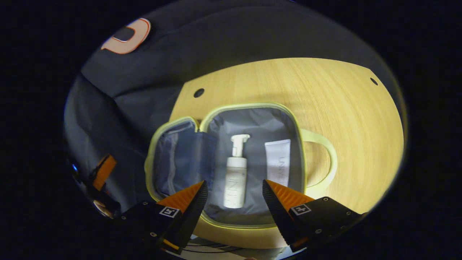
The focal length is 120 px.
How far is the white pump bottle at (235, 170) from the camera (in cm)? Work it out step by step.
Physical span ≈ 4.0 cm
Edges: (227, 170), (246, 171)
Span in the image = √((246 − 227)² + (171 − 170)²) = 19 px
Depth = focal length × physical span ÷ span in the image = 120 × 4.0 ÷ 19 = 25.3 cm
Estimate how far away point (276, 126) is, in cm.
26.4
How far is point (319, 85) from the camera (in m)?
0.272
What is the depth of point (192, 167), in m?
0.241
